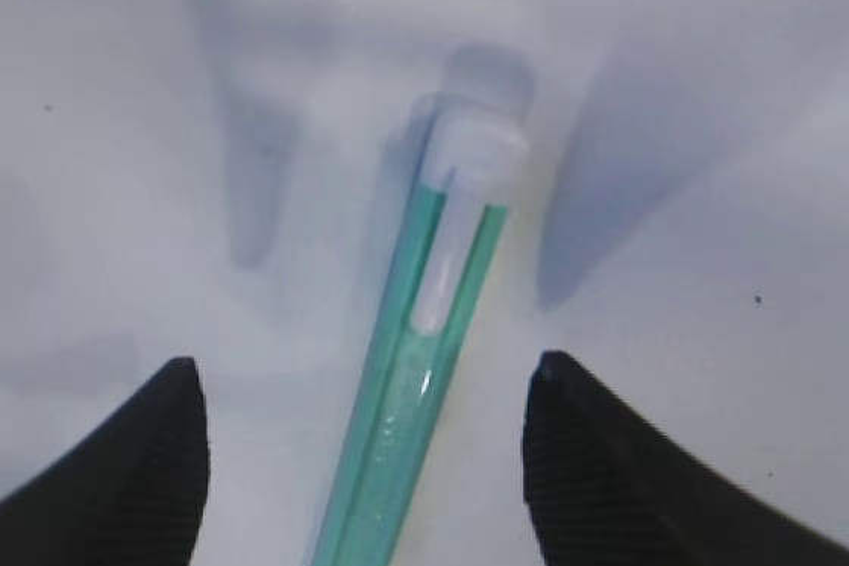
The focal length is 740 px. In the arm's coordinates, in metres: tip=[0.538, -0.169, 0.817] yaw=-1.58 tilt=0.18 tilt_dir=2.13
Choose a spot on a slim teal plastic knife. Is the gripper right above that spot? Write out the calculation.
Slim teal plastic knife: at (410, 416)
Where the gripper would land: (369, 328)
Gap right in the picture ≈ 0.008 m
Gap up in the picture ≈ -0.017 m
Picture right, in the arm's axes = (cos(yaw), sin(yaw)) = (cos(-1.58), sin(-1.58)) = (-0.009, -1.000)
Picture up, in the arm's axes = (-sin(yaw), cos(yaw)) = (1.000, -0.009)
Move = gap right · picture right + gap up · picture up = 0.008 · (-0.009, -1.000) + (-0.017) · (1.000, -0.009) = (-0.017, -0.008) m
New position = tip + move = (0.538, -0.169) + (-0.017, -0.008) = (0.521, -0.177) m
Length of the move = √((-0.017)² + (-0.008)²) = 0.019 m
Lined up (within 0.02 m)? 0.019 < 0.02, so yes
